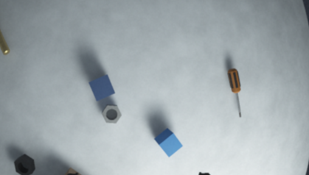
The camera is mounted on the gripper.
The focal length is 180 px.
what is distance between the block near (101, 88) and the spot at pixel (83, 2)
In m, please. 0.14
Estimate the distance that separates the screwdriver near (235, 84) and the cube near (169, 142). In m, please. 0.16
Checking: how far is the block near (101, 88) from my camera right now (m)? 0.23
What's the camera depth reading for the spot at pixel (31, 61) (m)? 0.23
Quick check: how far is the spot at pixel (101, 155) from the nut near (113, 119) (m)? 0.07
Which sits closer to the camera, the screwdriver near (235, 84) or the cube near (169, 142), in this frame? cube
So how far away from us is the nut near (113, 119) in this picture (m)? 0.26
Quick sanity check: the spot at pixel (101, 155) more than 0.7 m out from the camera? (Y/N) N
